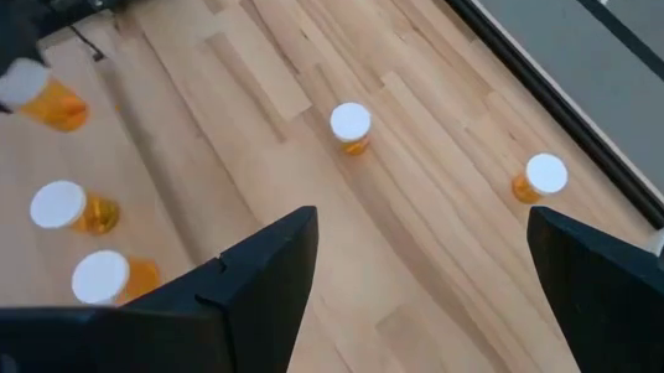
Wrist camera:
Between the white cap at (58, 205) and the image centre, which has the smaller pixel x-coordinate, the centre or the object? Answer: the object
On a round trip from its current spot to the white cap at (58, 205) and back, does the gripper's return leg head left in the camera view? Answer: no
